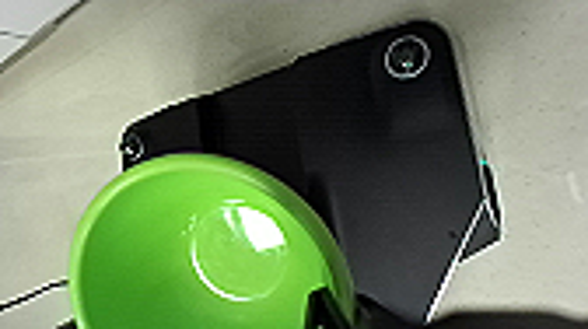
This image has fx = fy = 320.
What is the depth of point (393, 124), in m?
0.417
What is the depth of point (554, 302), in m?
0.599
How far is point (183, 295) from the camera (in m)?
0.169
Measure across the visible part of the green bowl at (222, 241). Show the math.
True size ≈ 12.2 cm
Opposite edges: (75, 241), (330, 241)
Size in the image = 330 - 75 = 255 px
